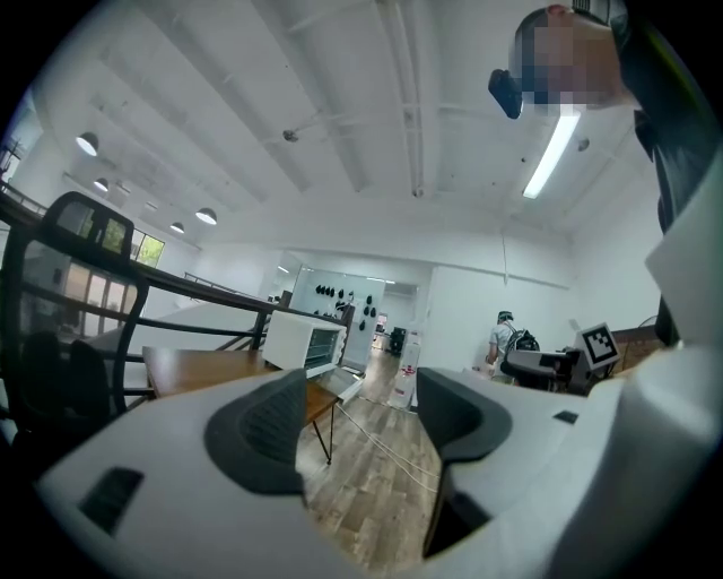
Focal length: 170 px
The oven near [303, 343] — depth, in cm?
71.6 cm

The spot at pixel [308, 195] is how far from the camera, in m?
3.509 m

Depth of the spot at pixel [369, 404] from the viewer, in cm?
200.4 cm

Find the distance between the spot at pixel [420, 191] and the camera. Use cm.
258.8 cm

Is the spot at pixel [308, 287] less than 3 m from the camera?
no

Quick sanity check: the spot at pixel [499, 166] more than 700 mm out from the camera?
yes

